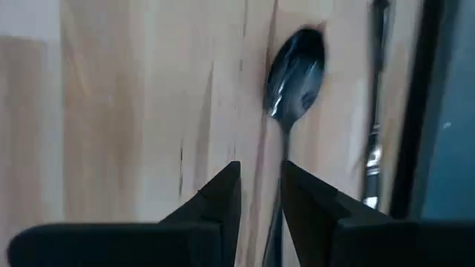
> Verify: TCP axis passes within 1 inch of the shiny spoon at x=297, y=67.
no
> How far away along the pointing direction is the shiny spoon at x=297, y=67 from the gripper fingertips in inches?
3.0
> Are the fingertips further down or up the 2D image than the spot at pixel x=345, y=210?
up
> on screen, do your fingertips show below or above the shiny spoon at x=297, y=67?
below
